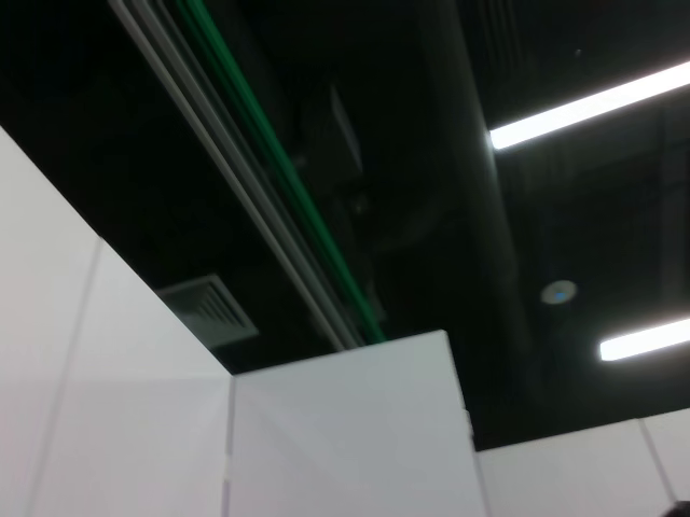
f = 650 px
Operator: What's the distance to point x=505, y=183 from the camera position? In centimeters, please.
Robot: 321.4 cm
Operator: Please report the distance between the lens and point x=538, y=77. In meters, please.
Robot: 2.837 m
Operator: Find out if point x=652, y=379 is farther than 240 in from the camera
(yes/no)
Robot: No
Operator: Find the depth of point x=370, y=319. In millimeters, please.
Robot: 3616 mm
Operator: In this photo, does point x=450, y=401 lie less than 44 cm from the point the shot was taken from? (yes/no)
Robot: No
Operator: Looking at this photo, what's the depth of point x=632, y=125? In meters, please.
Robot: 2.992 m
